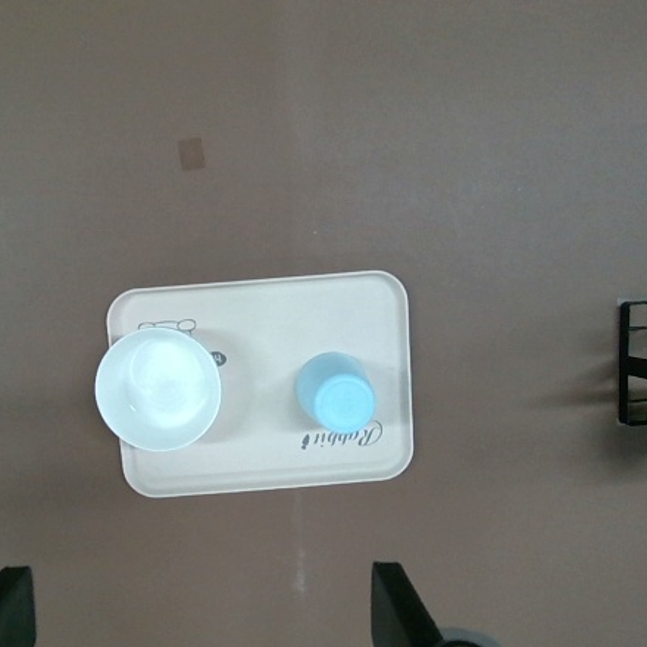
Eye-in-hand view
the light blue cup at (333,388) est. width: 6.6 centimeters
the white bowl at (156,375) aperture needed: 11.7 centimeters
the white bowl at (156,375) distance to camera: 57.6 centimeters
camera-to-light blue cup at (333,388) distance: 50.5 centimeters
